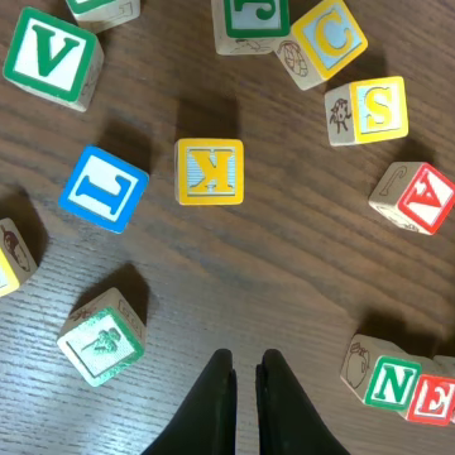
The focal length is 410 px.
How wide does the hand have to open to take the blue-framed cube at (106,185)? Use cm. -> 3.0
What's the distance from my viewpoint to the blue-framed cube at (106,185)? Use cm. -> 17.9
